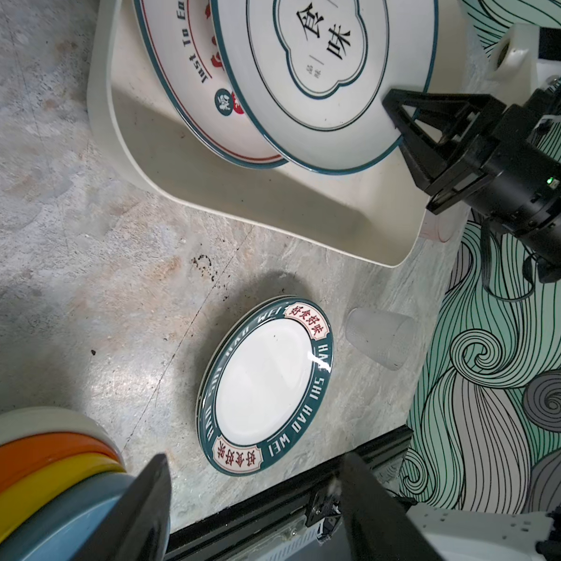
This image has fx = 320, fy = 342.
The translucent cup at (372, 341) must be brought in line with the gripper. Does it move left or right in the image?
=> Left
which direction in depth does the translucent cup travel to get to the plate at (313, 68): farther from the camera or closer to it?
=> Closer
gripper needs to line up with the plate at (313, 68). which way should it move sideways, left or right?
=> Right
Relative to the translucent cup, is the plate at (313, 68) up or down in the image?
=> Up
